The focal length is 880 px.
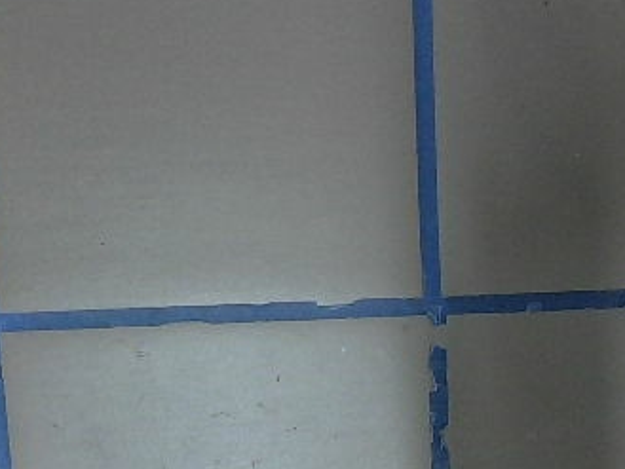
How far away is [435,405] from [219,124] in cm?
18.9

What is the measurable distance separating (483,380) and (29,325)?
0.248 meters

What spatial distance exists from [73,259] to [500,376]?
23.8cm

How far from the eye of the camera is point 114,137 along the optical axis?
0.477 metres

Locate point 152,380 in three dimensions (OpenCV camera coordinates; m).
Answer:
(-0.087, 0.080, 0.482)

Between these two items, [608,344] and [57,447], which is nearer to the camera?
[608,344]

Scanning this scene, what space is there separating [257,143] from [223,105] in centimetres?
2.6

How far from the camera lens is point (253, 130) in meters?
0.470

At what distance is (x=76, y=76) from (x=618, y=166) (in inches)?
11.24

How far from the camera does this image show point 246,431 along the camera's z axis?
1.570ft

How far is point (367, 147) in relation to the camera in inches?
18.30

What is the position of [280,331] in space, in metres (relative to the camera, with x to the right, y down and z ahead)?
(-0.017, 0.052, 0.474)

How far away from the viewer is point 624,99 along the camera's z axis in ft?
1.482

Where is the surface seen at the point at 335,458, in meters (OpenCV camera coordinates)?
(0.012, 0.123, 0.475)

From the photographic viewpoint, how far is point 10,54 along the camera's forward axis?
0.479 metres

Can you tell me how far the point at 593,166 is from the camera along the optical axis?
0.455 m

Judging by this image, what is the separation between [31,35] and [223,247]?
0.146 metres

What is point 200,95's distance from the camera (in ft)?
1.546

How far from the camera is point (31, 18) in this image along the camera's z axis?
0.477 metres
